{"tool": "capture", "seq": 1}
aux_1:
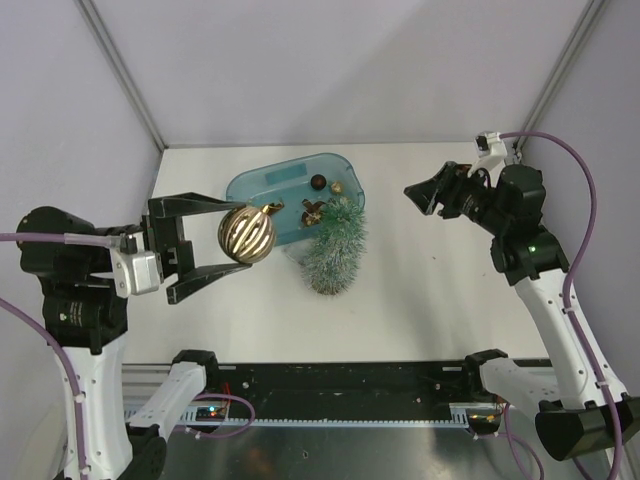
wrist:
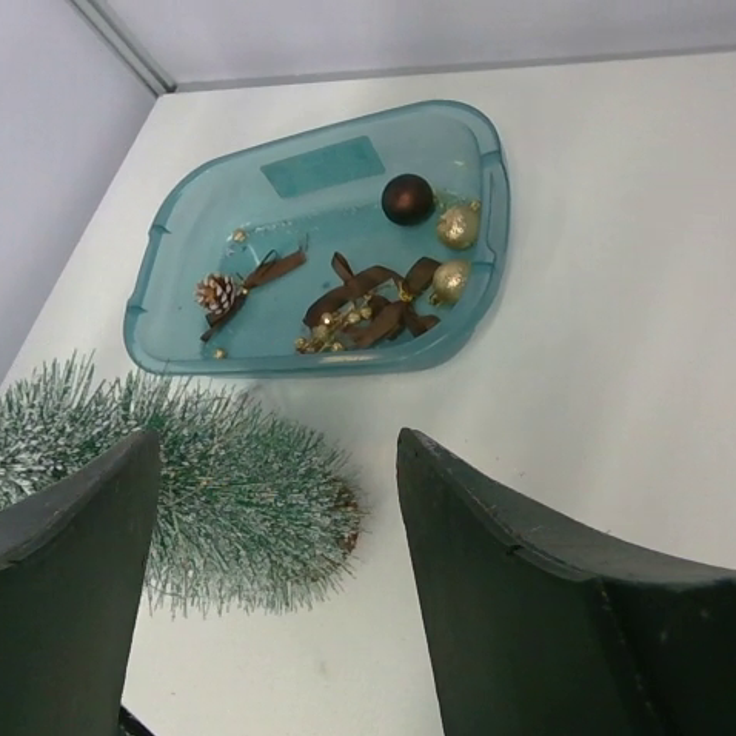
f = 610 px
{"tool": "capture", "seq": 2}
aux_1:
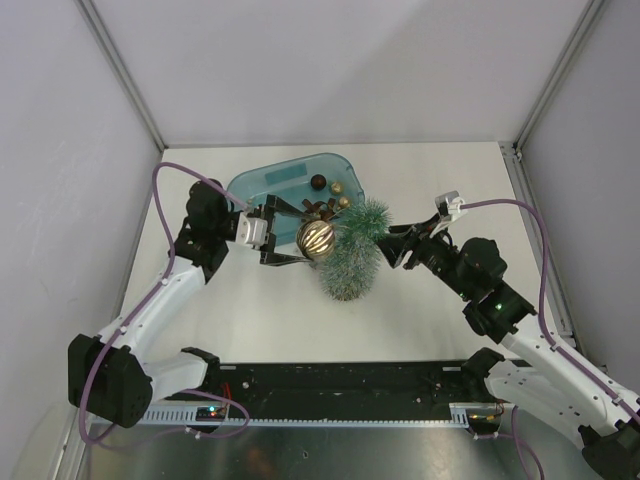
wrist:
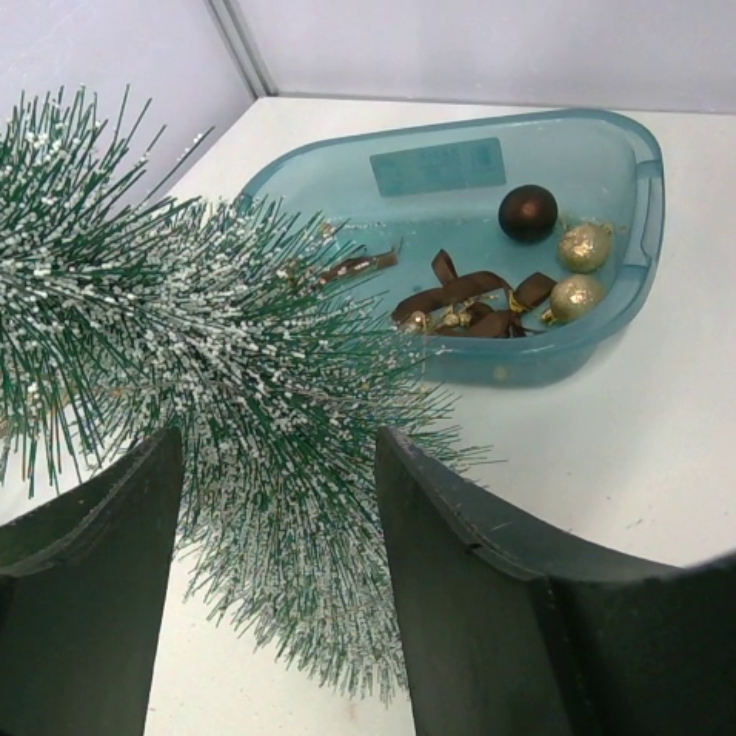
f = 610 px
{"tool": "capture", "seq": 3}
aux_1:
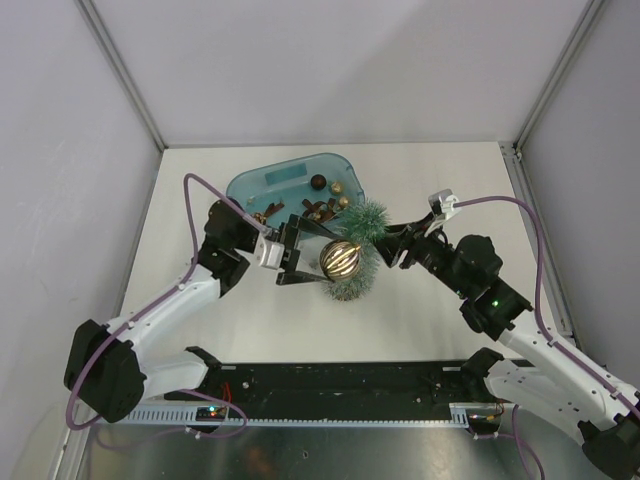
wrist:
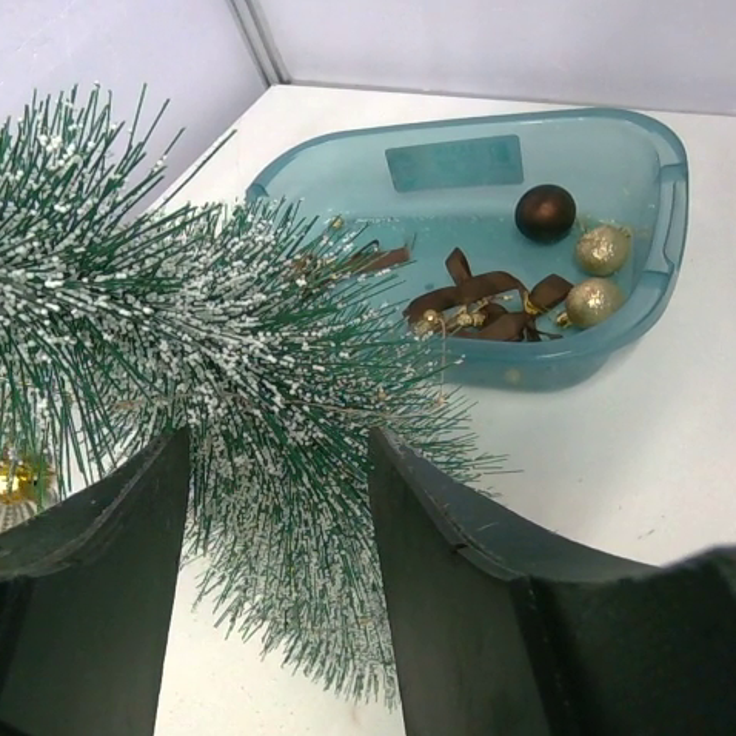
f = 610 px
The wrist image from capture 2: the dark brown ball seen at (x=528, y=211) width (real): 45 mm
